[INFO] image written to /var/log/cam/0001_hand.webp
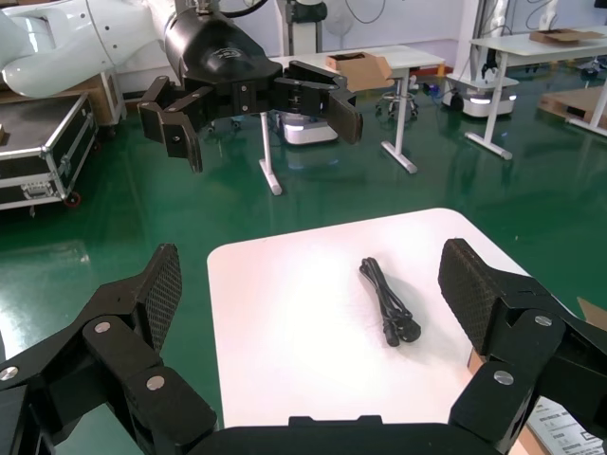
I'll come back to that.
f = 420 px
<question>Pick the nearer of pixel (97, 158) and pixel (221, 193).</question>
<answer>The nearer one is pixel (221, 193).</answer>
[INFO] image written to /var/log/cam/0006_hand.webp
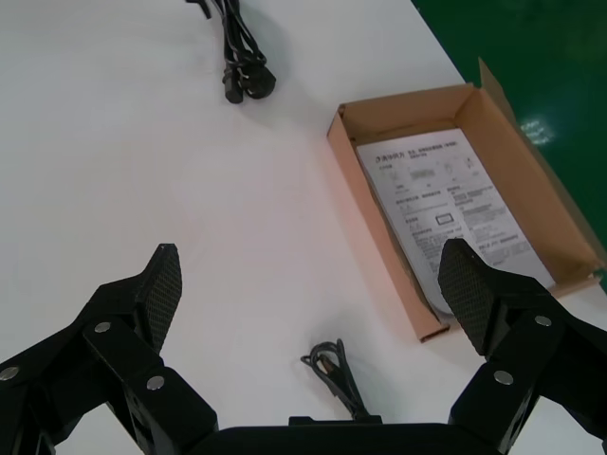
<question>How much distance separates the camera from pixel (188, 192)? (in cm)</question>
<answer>It's about 41 centimeters away.</answer>
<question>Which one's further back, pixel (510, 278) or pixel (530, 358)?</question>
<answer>Pixel (510, 278) is deeper.</answer>
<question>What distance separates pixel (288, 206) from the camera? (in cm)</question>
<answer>43 centimeters or so.</answer>
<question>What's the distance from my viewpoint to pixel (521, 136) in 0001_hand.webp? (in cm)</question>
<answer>About 335 centimeters.</answer>
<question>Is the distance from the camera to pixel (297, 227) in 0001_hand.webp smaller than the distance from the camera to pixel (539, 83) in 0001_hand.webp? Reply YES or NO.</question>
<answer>YES</answer>
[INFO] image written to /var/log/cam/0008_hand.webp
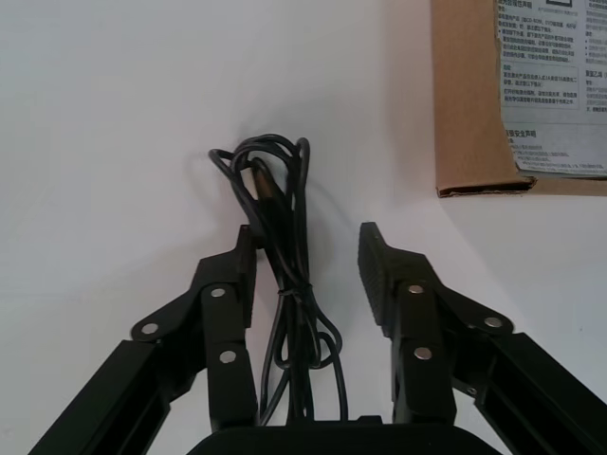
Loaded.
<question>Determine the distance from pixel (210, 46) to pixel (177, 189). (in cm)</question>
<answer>Close to 6 centimeters.</answer>
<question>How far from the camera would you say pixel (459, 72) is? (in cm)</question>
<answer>The camera is 19 centimeters from pixel (459, 72).</answer>
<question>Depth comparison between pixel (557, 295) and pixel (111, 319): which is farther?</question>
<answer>Pixel (557, 295), it's more distant.</answer>
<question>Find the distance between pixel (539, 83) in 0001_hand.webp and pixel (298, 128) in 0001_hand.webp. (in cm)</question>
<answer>Around 304 centimeters, point to point.</answer>
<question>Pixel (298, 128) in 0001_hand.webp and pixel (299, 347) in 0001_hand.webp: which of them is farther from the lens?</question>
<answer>Pixel (298, 128) in 0001_hand.webp sits farther back.</answer>
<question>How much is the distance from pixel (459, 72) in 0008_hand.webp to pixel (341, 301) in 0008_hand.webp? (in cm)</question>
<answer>12 centimeters or so.</answer>
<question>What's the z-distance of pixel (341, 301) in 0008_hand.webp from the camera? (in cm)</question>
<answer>That's 20 centimeters.</answer>
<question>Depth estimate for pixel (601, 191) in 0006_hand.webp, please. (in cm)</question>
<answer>About 154 centimeters.</answer>
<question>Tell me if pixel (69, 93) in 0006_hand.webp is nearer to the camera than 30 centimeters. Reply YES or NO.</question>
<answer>NO</answer>
